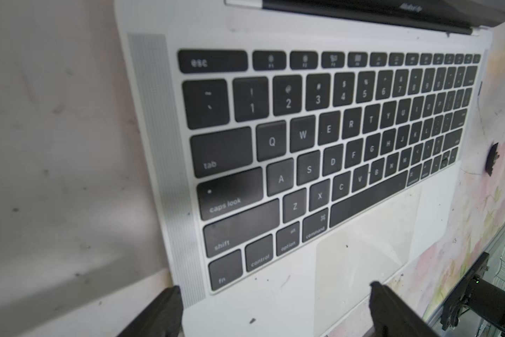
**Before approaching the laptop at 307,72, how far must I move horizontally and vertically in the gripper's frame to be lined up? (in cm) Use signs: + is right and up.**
(1.4, 7.5)

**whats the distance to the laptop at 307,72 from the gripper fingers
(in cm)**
9.1

